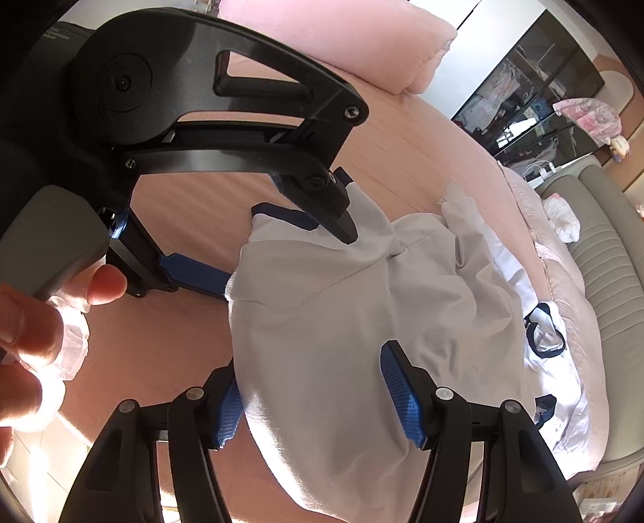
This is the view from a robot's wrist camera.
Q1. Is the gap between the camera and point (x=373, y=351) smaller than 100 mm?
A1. No

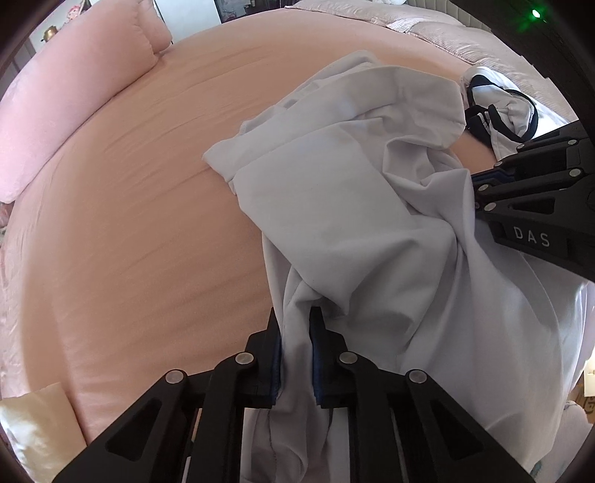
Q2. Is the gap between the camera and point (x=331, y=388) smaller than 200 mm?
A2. Yes

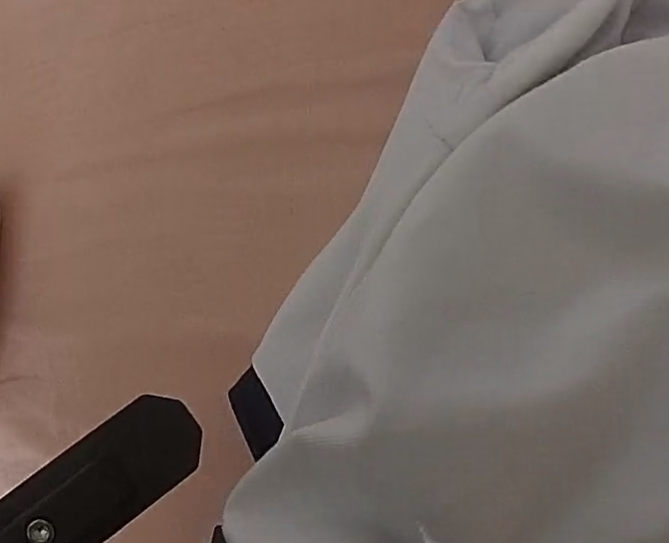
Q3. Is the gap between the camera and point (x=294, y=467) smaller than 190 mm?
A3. Yes

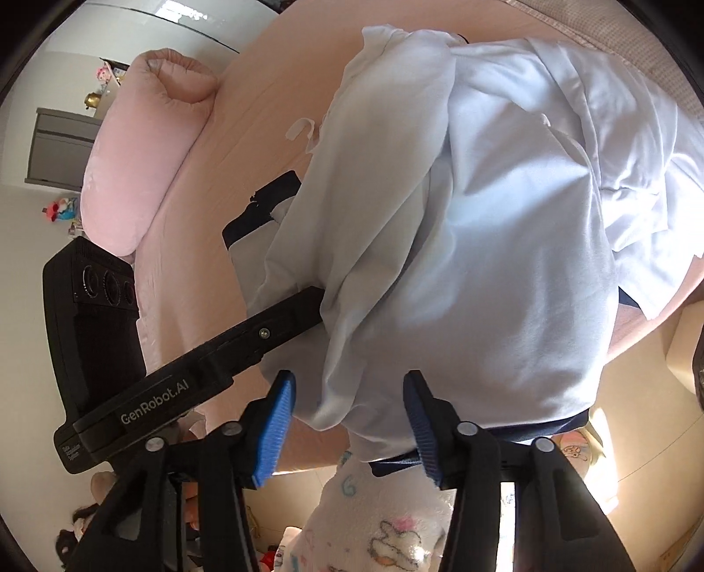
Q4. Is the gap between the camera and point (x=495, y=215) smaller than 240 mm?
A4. Yes

